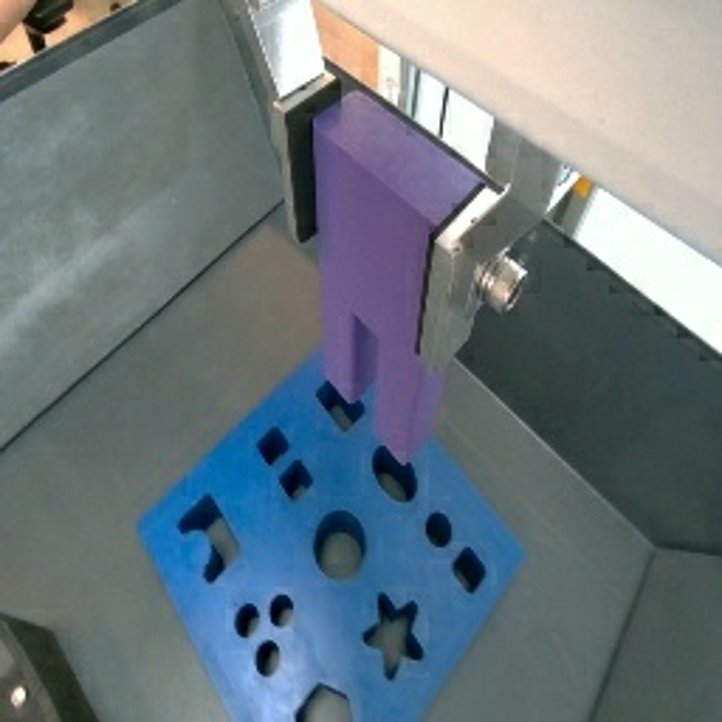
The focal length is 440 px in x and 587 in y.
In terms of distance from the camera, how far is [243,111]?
1.813 feet

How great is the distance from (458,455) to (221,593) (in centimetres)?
24.3

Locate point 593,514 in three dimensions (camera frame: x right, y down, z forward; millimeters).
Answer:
(234, 112, 424)

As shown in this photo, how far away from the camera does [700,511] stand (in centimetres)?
36.8

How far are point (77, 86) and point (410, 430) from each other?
48.3 cm

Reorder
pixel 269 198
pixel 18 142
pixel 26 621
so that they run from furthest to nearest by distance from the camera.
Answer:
pixel 269 198, pixel 18 142, pixel 26 621

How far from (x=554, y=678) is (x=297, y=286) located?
15.46 inches

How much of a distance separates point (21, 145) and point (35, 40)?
47.2 cm

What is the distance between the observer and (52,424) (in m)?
0.45

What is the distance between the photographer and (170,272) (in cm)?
51.3

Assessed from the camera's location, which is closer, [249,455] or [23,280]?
[249,455]

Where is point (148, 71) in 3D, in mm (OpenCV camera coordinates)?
(-231, -245, 493)

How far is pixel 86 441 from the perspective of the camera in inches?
17.44

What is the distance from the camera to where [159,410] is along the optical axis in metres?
0.46

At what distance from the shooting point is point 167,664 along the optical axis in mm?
364

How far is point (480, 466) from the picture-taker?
44.2cm

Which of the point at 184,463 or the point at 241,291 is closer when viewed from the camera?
the point at 184,463

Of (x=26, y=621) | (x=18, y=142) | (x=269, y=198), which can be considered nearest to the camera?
(x=26, y=621)

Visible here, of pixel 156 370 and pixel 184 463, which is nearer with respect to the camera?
pixel 184 463

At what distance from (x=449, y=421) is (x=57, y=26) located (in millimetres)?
834

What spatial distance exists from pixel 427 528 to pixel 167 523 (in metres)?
0.22

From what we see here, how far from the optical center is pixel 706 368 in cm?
32.7

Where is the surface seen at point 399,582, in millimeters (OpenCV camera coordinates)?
(37, 132, 348)
